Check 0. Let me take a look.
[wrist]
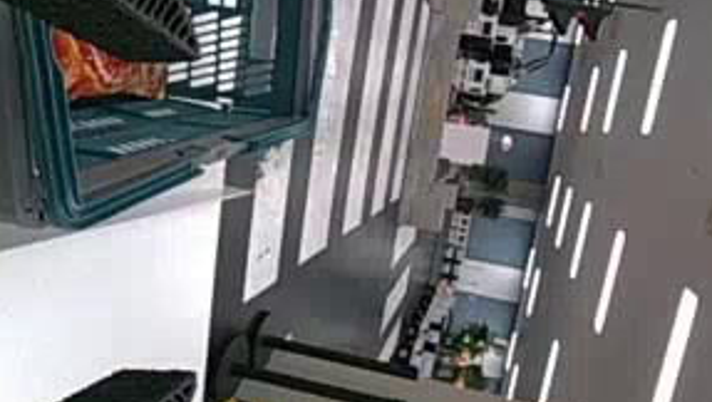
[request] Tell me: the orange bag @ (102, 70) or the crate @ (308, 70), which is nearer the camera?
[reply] orange bag
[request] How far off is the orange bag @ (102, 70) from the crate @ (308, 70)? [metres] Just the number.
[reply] 0.16
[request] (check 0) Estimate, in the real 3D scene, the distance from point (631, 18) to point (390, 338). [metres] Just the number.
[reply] 6.09
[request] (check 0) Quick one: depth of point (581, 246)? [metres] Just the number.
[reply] 8.07
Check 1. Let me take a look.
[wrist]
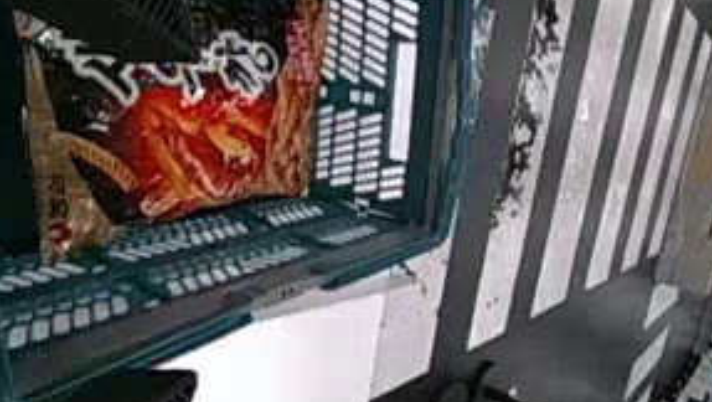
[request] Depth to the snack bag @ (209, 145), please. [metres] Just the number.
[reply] 0.36
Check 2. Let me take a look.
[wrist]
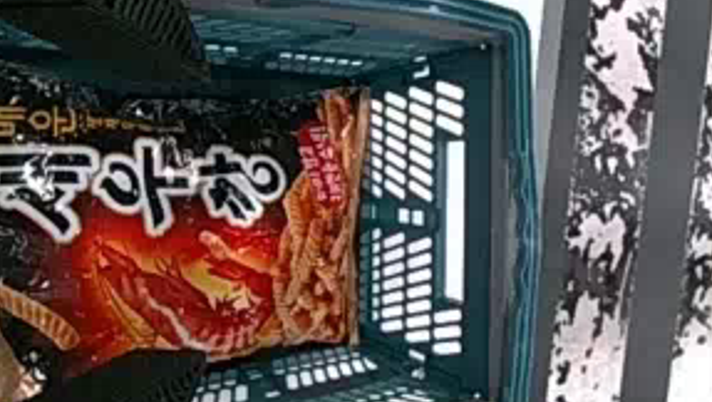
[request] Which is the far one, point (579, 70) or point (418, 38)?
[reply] point (579, 70)
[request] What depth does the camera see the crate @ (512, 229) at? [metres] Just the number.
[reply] 0.25
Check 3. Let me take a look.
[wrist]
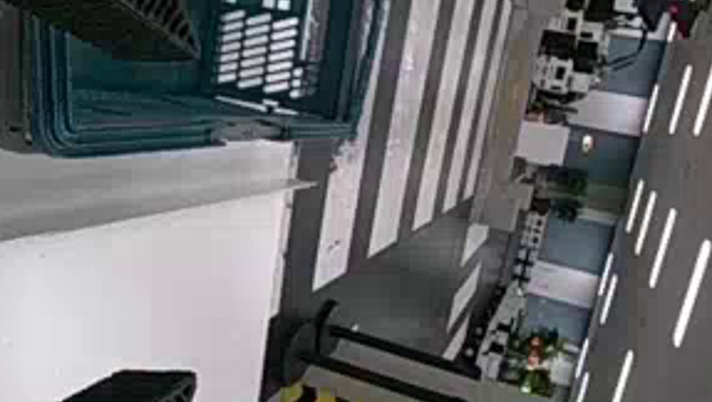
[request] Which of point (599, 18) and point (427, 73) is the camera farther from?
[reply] point (599, 18)
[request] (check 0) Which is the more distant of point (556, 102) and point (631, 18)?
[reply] point (556, 102)
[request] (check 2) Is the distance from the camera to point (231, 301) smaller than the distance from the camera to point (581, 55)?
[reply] yes
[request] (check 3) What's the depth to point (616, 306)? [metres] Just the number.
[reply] 10.06
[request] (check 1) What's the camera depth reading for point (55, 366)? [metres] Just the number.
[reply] 0.21
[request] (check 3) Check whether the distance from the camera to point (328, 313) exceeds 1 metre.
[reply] yes
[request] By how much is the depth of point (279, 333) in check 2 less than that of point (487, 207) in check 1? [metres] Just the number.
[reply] 2.08
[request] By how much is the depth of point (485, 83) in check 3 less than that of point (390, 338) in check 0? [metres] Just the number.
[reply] 2.44
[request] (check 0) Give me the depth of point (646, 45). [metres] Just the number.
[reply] 6.66
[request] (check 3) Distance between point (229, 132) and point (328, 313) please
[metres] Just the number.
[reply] 2.74
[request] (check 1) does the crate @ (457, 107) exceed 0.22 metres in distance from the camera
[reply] yes
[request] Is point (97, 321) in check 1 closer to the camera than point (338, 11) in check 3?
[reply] yes
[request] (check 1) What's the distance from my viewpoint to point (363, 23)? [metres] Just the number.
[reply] 0.42
